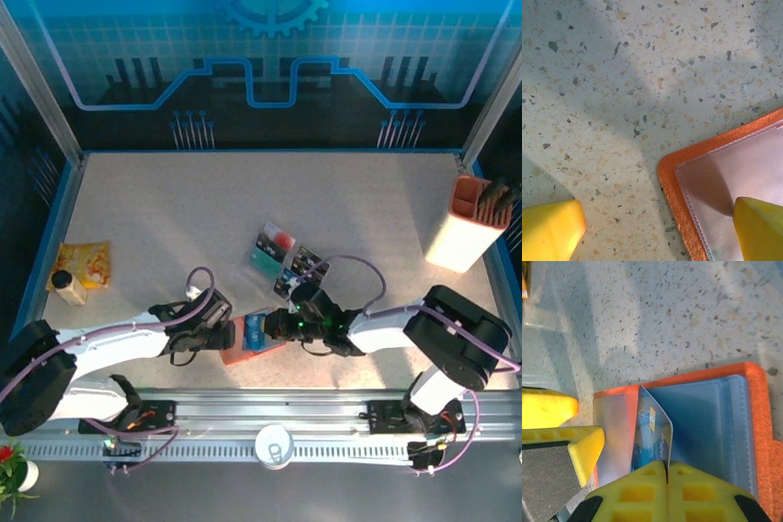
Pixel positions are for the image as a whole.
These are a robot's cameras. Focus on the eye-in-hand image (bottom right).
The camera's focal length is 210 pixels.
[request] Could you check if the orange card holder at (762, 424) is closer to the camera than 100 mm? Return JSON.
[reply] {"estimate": true}
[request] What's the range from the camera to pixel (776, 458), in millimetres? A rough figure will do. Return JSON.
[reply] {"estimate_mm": 77}
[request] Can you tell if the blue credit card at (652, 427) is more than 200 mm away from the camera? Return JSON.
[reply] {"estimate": false}
